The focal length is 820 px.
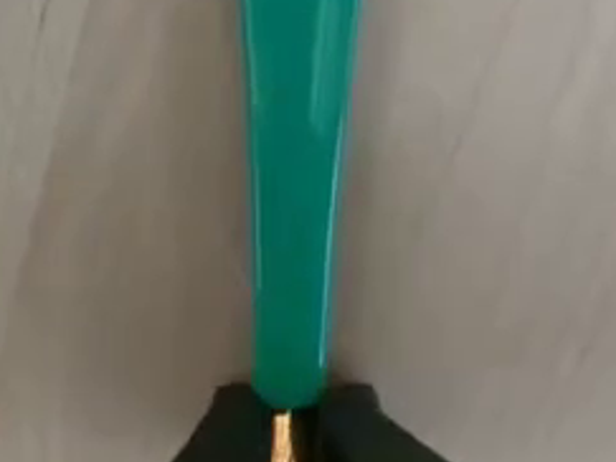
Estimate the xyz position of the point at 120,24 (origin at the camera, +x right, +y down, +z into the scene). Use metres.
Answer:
(-0.018, -0.020, 0.078)

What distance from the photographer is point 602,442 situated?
0.326ft

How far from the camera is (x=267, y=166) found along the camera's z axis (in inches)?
3.24

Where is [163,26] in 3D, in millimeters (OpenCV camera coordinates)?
(-14, -19, 79)

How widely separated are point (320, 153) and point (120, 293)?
2.6cm

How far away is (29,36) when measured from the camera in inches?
3.05

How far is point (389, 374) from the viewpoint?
0.093 metres

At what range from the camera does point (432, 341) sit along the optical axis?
0.093 meters

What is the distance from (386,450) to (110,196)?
3.8cm

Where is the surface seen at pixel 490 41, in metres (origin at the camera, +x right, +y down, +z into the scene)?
(0.017, -0.018, 0.084)

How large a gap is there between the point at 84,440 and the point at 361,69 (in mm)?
51

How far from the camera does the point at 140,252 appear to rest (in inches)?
3.35

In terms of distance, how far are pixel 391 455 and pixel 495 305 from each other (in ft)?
0.070

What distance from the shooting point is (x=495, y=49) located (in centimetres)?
8.4

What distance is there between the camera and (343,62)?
8.1 centimetres

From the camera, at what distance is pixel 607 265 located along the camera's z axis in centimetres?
9.3
